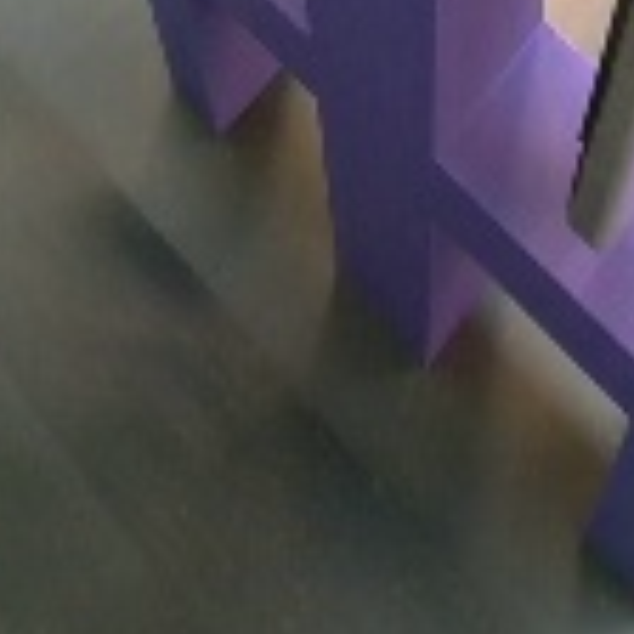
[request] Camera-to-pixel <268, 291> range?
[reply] 8.6in
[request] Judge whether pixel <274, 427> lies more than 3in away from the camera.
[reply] yes
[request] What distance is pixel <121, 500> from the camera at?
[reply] 5.8in
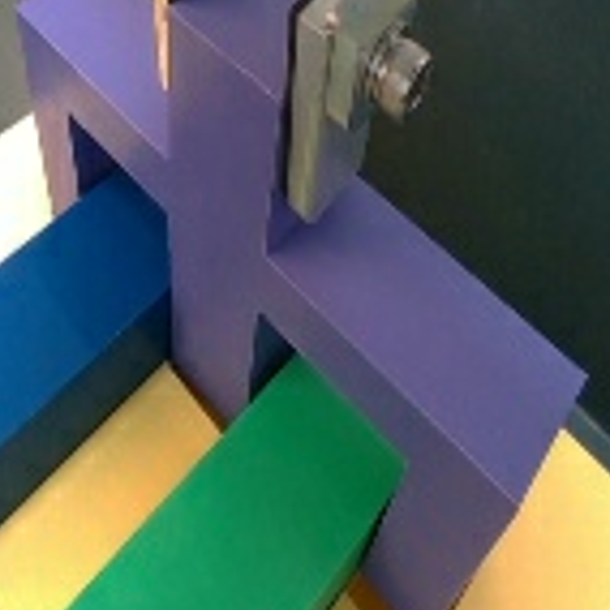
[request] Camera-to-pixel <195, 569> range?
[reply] 6.1in
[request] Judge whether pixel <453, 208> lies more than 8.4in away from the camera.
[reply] yes
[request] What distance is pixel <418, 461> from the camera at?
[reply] 5.7in
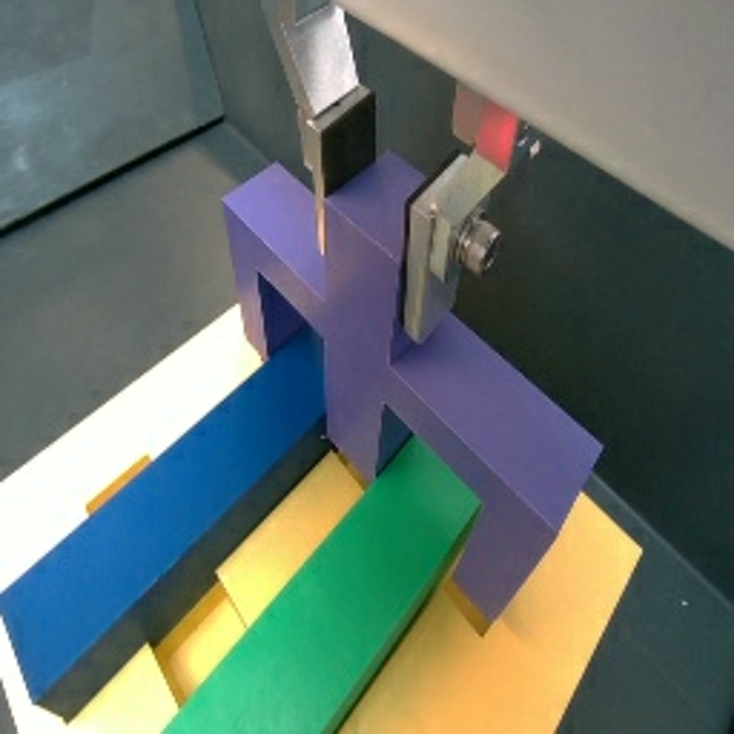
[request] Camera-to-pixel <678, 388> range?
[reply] 9.7in
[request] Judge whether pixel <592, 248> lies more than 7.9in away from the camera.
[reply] yes
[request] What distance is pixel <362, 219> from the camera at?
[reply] 5.2in
